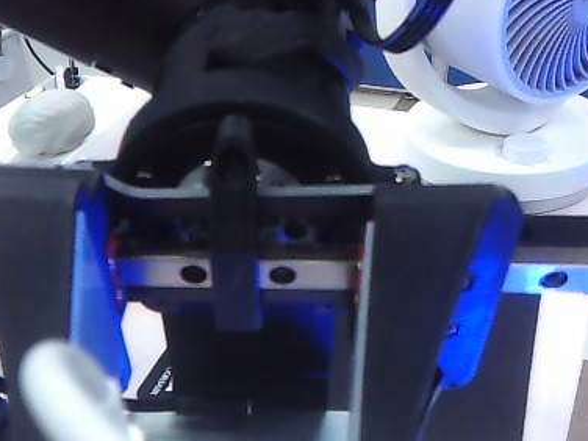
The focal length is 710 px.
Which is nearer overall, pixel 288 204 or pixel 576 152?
pixel 288 204

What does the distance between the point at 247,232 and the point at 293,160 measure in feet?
0.08

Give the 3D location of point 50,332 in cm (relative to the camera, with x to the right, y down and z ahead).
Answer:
(-4.3, 2.0, 12.4)

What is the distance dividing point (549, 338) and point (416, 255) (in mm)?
454

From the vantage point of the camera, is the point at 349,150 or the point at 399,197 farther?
the point at 349,150

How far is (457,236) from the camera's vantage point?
127mm

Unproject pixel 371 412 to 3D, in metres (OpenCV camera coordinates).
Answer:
(0.013, 0.032, 0.116)

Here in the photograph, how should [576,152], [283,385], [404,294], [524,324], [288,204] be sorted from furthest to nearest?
[576,152]
[524,324]
[283,385]
[288,204]
[404,294]

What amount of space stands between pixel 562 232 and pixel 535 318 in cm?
42.2

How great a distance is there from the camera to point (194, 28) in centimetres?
18.8

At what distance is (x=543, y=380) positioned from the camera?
19.86 inches

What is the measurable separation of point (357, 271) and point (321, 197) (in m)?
0.02

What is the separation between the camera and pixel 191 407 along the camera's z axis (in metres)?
0.20

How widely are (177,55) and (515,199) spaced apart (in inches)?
3.72

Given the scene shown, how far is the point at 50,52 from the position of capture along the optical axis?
75.6cm

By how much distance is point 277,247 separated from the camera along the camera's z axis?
0.16 m

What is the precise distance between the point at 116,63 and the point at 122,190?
6.8 cm

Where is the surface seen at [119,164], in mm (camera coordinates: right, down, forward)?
(-40, -13, 162)

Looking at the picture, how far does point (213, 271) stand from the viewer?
0.502 ft

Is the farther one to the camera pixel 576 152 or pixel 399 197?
pixel 576 152

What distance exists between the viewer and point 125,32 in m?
0.20

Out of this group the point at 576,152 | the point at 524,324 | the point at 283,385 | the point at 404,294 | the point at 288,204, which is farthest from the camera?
the point at 576,152

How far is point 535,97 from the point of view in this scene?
0.60m
